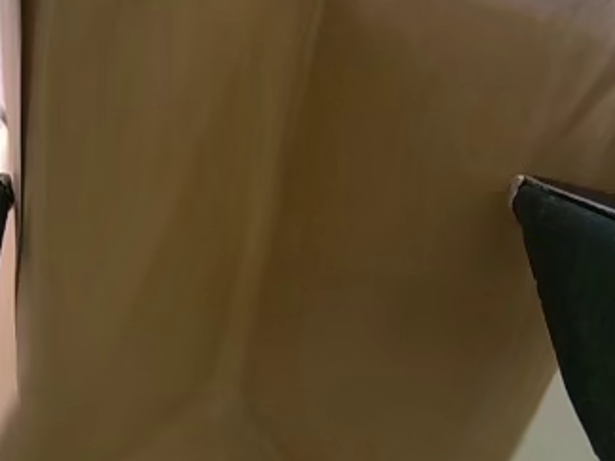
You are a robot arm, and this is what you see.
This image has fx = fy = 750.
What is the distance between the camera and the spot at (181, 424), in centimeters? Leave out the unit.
14.3
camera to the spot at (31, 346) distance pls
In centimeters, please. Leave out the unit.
10.7
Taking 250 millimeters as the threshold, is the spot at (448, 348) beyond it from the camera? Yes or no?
No.
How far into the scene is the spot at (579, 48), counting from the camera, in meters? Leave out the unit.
0.104
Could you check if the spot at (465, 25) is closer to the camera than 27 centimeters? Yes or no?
Yes.
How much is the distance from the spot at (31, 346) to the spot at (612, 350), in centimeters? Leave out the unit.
7.6
